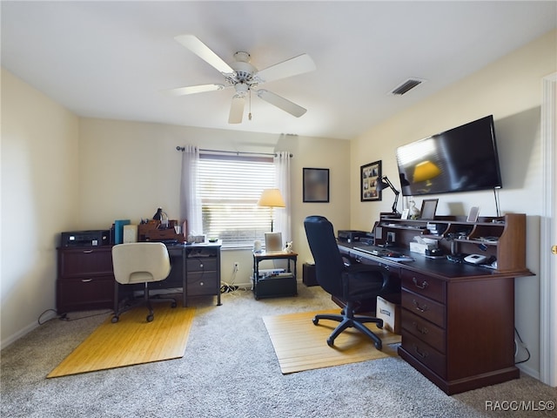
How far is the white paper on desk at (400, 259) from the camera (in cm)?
206.6
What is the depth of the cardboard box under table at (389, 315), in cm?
238.1
